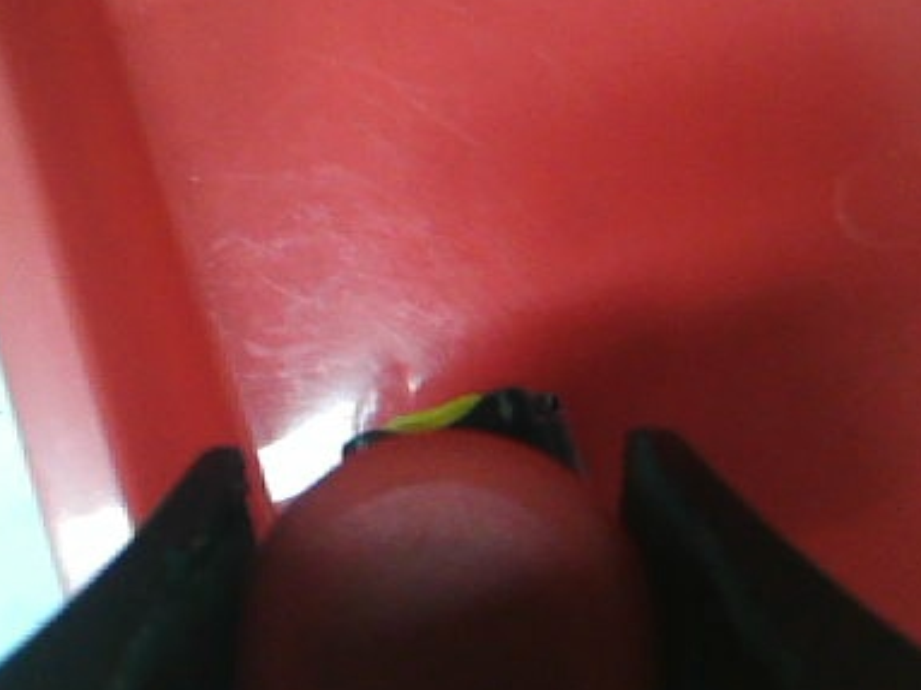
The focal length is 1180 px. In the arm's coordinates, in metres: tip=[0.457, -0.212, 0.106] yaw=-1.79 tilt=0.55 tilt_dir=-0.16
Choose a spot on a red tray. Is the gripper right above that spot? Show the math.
Red tray: pixel (684, 46)
Going straight down, the gripper lands at: (458, 535)
Error right in the image ≈ 0.039 m
Error up in the image ≈ 0.075 m
Image right, in the arm's axes = (cos(yaw), sin(yaw)) = (cos(-1.79), sin(-1.79)) = (-0.217, -0.976)
Image up, in the arm's axes = (-sin(yaw), cos(yaw)) = (0.976, -0.217)
Move = error right × image right + error up × image up = 0.039 × (-0.217, -0.976) + 0.075 × (0.976, -0.217) = (0.065, -0.054) m
Target = tip + move = (0.457, -0.212) + (0.065, -0.054) = (0.522, -0.266) m
Length of the move = √(0.065² + (-0.054)²) = 0.085 m
Lined up (within 0.02 m)? 0.085 ≥ 0.02, so no
